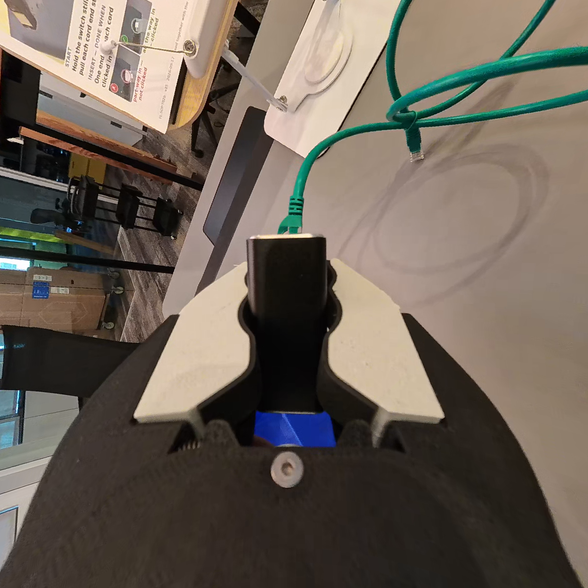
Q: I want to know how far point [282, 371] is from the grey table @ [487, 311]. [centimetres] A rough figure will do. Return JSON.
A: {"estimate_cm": 20}
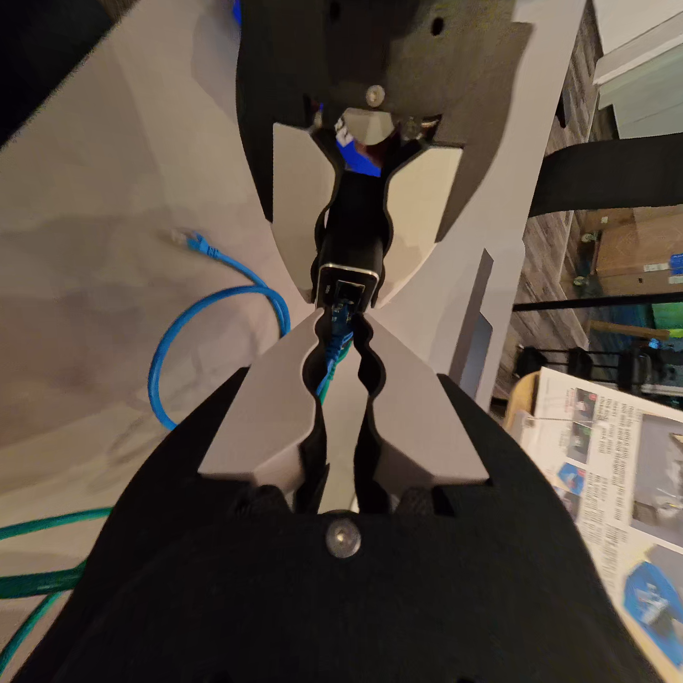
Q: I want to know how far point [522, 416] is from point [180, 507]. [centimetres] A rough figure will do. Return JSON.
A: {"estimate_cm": 36}
